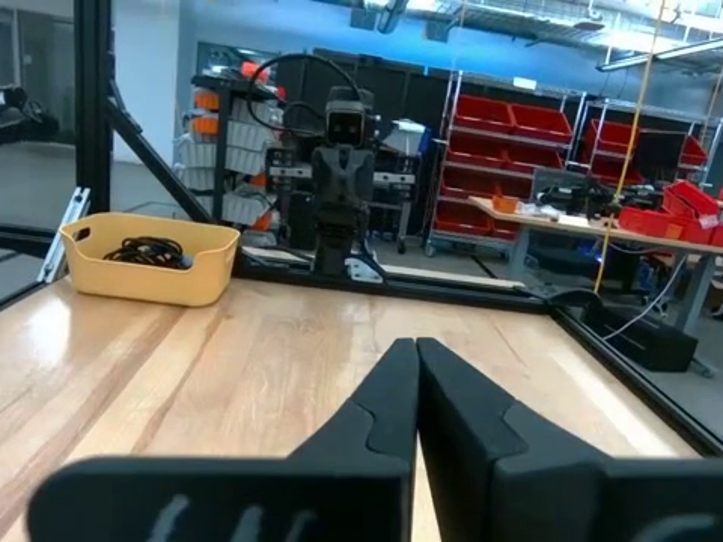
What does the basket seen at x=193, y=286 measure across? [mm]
roughly 190 mm
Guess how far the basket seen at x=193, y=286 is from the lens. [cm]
roughly 58.8 cm
